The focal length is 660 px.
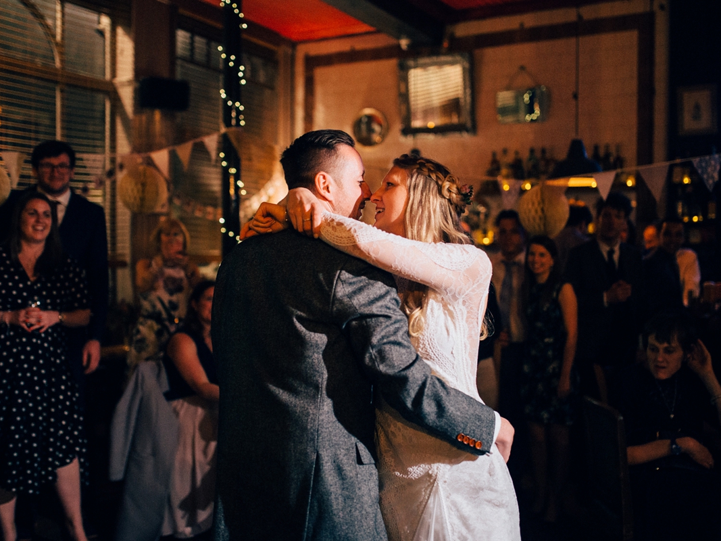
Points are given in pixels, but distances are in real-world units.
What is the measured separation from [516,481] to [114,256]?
414 cm

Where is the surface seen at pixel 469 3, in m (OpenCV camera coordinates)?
(1.20, -2.92, 7.22)

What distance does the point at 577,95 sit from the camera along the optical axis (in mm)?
6838

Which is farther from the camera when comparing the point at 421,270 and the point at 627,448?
the point at 627,448

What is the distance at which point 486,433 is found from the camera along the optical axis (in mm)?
1330

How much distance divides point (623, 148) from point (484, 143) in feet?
4.87

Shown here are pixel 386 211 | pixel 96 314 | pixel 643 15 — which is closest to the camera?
pixel 386 211

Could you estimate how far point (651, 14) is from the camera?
646 centimetres

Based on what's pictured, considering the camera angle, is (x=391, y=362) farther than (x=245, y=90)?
No

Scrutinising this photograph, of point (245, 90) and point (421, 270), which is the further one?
point (245, 90)

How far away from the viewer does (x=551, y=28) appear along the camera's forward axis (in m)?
6.96

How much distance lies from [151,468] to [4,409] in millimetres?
648

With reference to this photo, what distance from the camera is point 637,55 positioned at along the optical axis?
656 cm

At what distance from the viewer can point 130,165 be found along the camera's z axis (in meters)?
5.06

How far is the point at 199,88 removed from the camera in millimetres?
7450

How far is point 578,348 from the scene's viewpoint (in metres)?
4.07

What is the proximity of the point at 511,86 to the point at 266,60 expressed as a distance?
3.16m

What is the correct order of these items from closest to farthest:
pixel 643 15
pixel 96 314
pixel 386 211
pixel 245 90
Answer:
pixel 386 211 < pixel 96 314 < pixel 643 15 < pixel 245 90

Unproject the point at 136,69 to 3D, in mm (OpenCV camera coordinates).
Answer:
(-2128, -1901, 6279)

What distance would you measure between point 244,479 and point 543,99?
252 inches

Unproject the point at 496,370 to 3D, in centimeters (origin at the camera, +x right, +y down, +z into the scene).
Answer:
(90, 66, 436)

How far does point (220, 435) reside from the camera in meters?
1.44

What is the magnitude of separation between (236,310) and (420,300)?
41 centimetres
